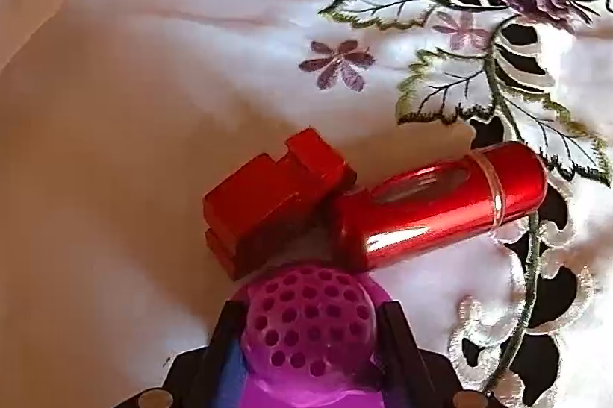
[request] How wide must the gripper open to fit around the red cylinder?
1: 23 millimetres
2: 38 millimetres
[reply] 1
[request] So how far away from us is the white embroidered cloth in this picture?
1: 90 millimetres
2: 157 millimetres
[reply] 2
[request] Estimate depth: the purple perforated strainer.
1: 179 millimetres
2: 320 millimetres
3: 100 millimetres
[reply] 3
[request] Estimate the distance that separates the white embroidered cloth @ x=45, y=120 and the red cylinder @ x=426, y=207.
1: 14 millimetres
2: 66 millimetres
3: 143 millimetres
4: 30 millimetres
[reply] 3
